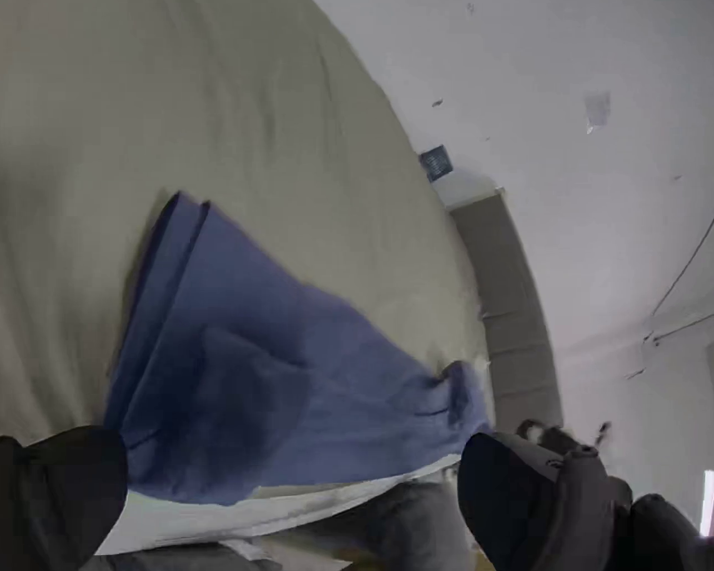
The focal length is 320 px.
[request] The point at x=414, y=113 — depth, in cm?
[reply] 119.1 centimeters
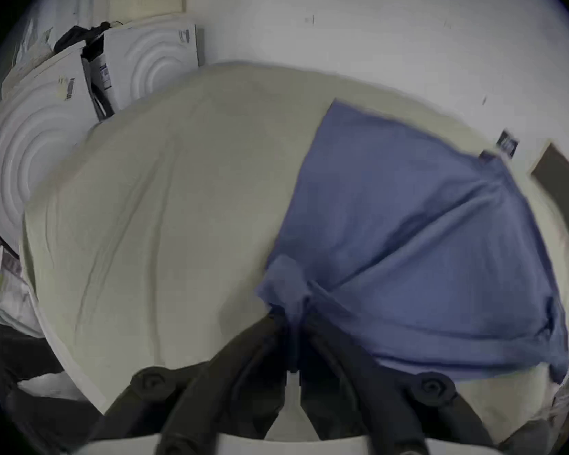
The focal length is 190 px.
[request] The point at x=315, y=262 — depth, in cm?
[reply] 15.4 centimeters
